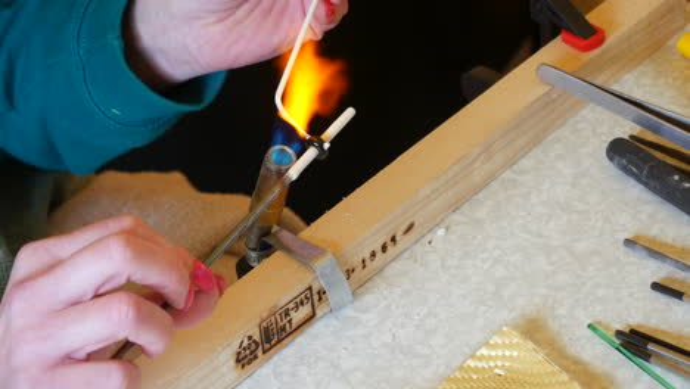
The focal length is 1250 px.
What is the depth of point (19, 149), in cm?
96.5
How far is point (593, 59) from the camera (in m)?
0.902
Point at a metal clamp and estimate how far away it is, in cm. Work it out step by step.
Location: (317, 265)
Opposite edges: (277, 229), (353, 299)
Apparent span = √((353 - 277)² + (299 - 229)²) = 103 px
Physical span ≈ 6.5 cm
Depth = focal length · physical span / apparent span = 1250 · 6.5 / 103 = 78.9 cm
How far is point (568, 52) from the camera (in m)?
0.909
